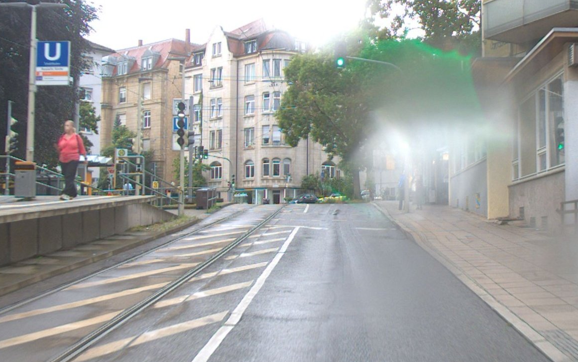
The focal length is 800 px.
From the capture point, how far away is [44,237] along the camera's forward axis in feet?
46.2

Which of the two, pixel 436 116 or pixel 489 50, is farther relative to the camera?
pixel 436 116

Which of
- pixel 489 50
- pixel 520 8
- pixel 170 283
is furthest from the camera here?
pixel 489 50

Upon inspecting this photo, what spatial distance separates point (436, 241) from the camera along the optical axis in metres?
18.1

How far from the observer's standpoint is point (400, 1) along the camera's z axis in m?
37.1

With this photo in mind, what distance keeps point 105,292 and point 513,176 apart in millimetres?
17727

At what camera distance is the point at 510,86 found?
23.4 m

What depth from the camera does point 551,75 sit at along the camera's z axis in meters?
20.1

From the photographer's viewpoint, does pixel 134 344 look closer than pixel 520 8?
Yes

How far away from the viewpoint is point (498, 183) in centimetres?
2500

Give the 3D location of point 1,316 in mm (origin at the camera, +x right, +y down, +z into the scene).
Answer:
(-2826, 1272, 8250)

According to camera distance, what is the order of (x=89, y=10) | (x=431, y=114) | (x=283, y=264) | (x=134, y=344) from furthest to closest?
(x=89, y=10), (x=431, y=114), (x=283, y=264), (x=134, y=344)

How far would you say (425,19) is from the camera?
4025 centimetres

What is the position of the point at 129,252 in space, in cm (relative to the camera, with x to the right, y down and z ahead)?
(-297, 126, 1537)

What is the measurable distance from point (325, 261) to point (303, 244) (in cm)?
365

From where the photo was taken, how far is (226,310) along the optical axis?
341 inches

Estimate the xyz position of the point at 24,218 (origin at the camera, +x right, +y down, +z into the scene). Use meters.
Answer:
(-4.21, 0.56, 13.27)

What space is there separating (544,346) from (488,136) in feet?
62.2

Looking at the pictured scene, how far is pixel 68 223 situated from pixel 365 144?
54146 millimetres

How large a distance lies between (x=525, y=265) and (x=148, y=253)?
679cm

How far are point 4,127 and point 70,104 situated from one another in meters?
3.81

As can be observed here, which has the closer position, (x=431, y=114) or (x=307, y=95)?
(x=431, y=114)

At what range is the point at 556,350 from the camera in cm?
675
